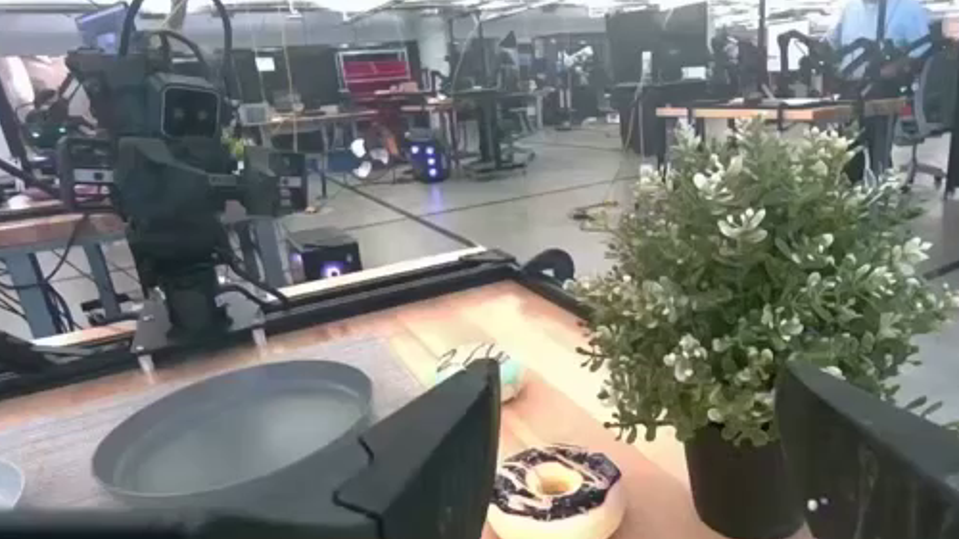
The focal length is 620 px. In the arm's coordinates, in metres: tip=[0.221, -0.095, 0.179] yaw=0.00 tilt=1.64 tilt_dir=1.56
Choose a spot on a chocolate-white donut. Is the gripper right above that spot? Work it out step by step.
Chocolate-white donut: at (559, 493)
Going straight down, the gripper lands: below the image
Error right in the image ~ -0.031 m
Error up in the image ~ 0.211 m
Image right, in the arm's axes = (cos(yaw), sin(yaw)) = (cos(0.00), sin(0.00)) = (1.000, 0.000)
Image up, in the arm's axes = (-sin(yaw), cos(yaw)) = (0.000, 1.000)
Move = error right * image right + error up * image up = -0.031 * (1.000, 0.000) + 0.211 * (0.000, 1.000) = (-0.031, 0.211) m
New position = tip + move = (0.221, -0.095) + (-0.031, 0.211) = (0.190, 0.116) m
Distance to move = sqrt((-0.031)**2 + 0.211**2) = 0.213 m
Lined up (within 0.02 m)? 0.213 >= 0.02, so no
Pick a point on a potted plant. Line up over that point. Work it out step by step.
Potted plant: at (768, 252)
Going straight down, the gripper lands: below the image
Error right in the image ~ 0.073 m
Error up in the image ~ 0.163 m
Image right, in the arm's axes = (cos(yaw), sin(yaw)) = (cos(0.00), sin(0.00)) = (1.000, 0.000)
Image up, in the arm's axes = (-sin(yaw), cos(yaw)) = (0.000, 1.000)
Move = error right * image right + error up * image up = 0.073 * (1.000, 0.000) + 0.163 * (0.000, 1.000) = (0.073, 0.163) m
New position = tip + move = (0.221, -0.095) + (0.073, 0.163) = (0.294, 0.068) m
Distance to move = sqrt(0.073**2 + 0.163**2) = 0.179 m
Lined up before the move (within 0.02 m)? 0.179 >= 0.02, so no
